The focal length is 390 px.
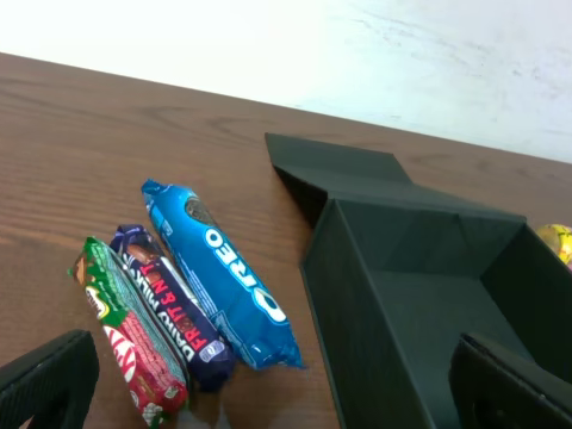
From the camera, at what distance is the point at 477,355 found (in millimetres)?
86

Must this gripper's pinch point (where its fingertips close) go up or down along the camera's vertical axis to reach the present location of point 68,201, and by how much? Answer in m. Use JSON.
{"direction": "up", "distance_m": 0.045}

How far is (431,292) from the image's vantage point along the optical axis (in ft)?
1.215

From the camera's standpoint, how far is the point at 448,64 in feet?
2.095

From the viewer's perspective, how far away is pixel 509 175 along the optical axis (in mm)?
671

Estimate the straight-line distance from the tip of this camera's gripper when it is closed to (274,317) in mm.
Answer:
143

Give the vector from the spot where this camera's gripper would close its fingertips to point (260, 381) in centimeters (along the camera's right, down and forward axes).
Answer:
(-1.2, 7.7, 16.0)

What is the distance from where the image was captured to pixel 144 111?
0.487 metres

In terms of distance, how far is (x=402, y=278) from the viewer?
37.4cm

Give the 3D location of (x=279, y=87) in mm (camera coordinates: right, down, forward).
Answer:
(-11, -200, 610)

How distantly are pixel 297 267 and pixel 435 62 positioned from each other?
18.42 inches

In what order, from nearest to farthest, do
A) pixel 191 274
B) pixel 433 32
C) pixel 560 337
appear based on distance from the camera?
pixel 191 274
pixel 560 337
pixel 433 32

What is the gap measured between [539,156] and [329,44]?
1.683 feet

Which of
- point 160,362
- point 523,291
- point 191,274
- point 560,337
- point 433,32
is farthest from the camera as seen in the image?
point 433,32

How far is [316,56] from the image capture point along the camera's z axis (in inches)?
23.25

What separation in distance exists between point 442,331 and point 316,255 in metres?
0.128

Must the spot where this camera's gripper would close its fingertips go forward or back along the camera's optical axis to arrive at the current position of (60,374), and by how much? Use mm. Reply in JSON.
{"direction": "back", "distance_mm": 17}

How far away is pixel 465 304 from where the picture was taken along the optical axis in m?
0.371

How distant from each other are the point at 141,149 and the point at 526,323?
41.4cm

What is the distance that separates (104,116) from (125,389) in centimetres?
33.9

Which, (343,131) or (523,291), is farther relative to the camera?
(343,131)

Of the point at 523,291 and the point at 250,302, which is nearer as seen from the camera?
the point at 250,302

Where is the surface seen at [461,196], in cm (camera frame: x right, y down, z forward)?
(24.9, -2.6, 55.8)

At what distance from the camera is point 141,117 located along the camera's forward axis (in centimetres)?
47.4

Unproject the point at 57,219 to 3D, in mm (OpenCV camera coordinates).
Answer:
(-188, 4, 309)

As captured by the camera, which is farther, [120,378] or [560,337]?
[560,337]

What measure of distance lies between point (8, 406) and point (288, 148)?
0.471 m
